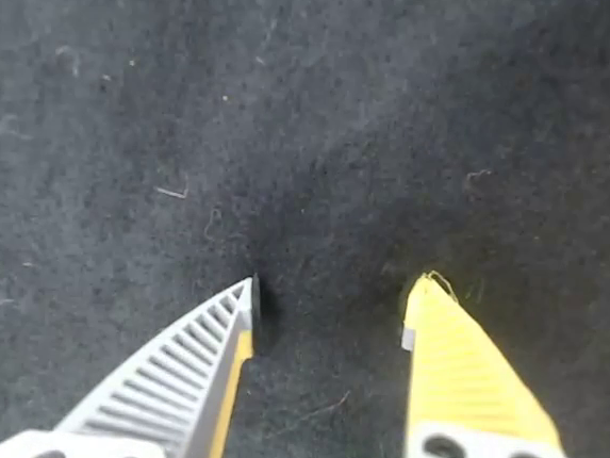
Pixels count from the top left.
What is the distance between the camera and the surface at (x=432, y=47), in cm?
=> About 10.5 centimeters.
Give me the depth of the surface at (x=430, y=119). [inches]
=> About 4.3 inches.
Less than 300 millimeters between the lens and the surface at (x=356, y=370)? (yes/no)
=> Yes.
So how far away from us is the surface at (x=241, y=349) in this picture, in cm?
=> About 10.7 centimeters.
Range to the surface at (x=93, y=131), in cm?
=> About 10.7 centimeters.
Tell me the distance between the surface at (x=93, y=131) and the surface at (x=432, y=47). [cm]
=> About 7.7 centimeters.
